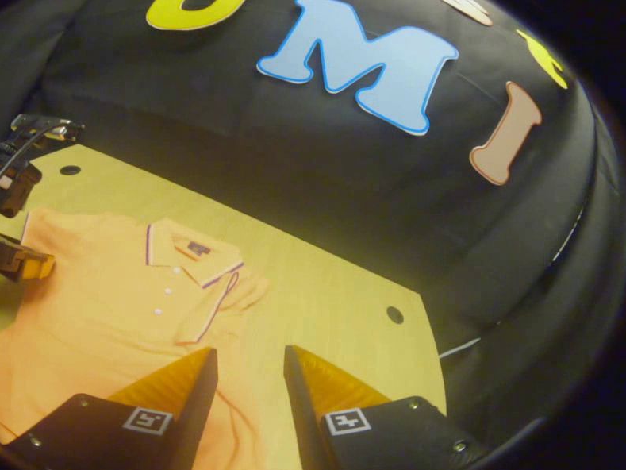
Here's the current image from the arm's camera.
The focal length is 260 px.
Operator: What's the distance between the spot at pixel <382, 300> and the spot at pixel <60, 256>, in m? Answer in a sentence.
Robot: The distance from the spot at pixel <382, 300> to the spot at pixel <60, 256> is 0.643 meters.
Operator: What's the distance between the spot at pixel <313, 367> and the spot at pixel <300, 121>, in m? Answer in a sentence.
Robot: The distance from the spot at pixel <313, 367> to the spot at pixel <300, 121> is 0.483 meters.
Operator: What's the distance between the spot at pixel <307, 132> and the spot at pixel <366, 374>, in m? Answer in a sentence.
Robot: The distance from the spot at pixel <307, 132> to the spot at pixel <366, 374> is 0.511 meters.
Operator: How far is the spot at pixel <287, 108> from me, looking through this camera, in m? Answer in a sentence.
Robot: The photo places the spot at pixel <287, 108> at a depth of 0.451 meters.
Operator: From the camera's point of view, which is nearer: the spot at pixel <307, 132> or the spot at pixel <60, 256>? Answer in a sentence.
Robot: Between the spot at pixel <307, 132> and the spot at pixel <60, 256>, the lens is nearest to the spot at pixel <60, 256>.
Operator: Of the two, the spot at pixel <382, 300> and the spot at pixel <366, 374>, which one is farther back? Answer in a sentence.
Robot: Comparing how far the spot at pixel <382, 300> and the spot at pixel <366, 374> are from the camera, the farther is the spot at pixel <382, 300>.
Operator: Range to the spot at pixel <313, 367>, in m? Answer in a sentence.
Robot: From where the picture was taken, the spot at pixel <313, 367> is about 0.117 meters away.
